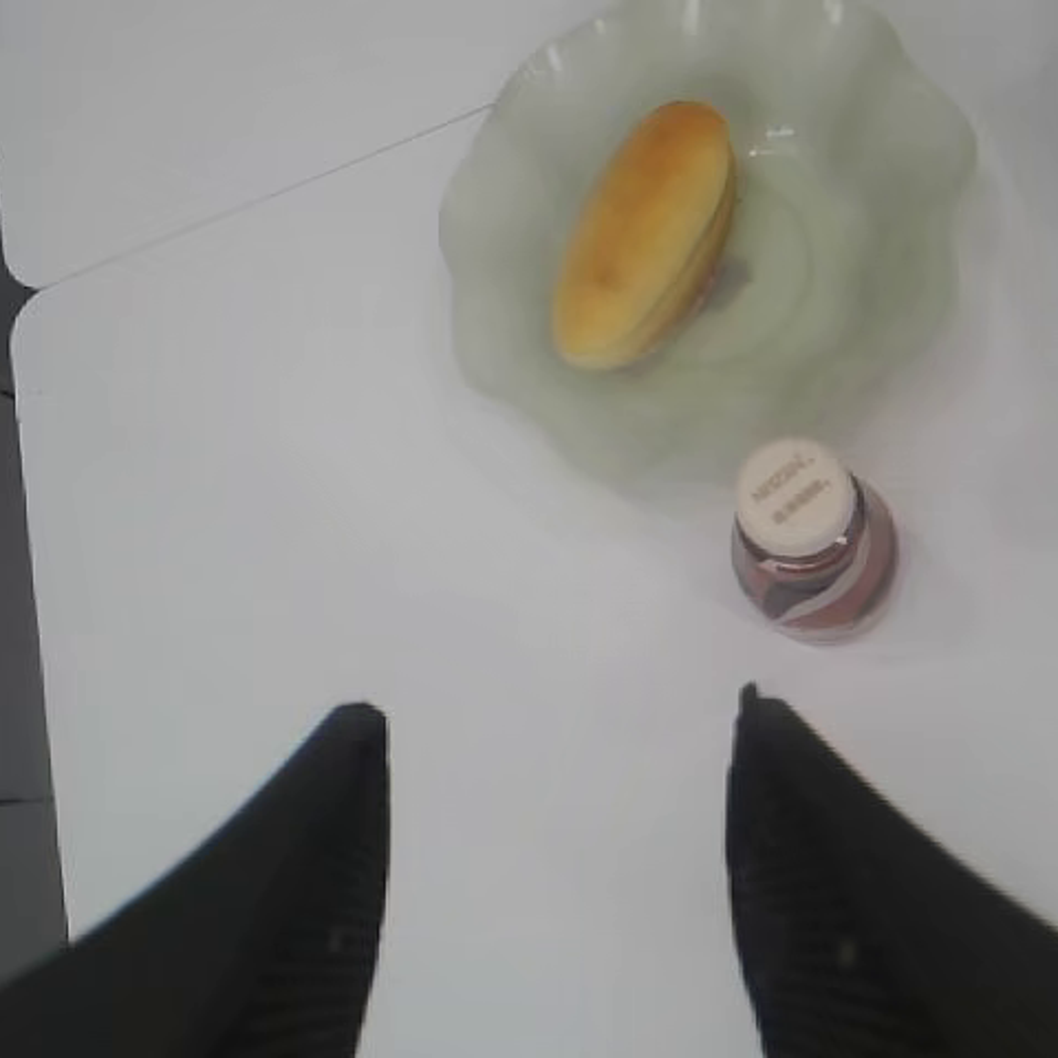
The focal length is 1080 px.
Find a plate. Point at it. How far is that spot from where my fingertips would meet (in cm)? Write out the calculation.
Where the fingertips would meet: pixel (557, 778), depth ≈ 12.0 cm
Plate: pixel (494, 245), depth ≈ 48.2 cm
Ahead = object depth − fingertip depth = 48.2 − 12.0 = 36.2 cm
Right of the fingertips ≈ -2.1 cm
Down from the fingertips ≈ -14.2 cm
Straight-line distance = √(ahead² + right² + down²) = √(36.2² + (-2.1)² + (-14.2)²) = 38.9 cm
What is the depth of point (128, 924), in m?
0.077
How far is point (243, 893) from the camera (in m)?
0.080
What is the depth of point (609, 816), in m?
0.456
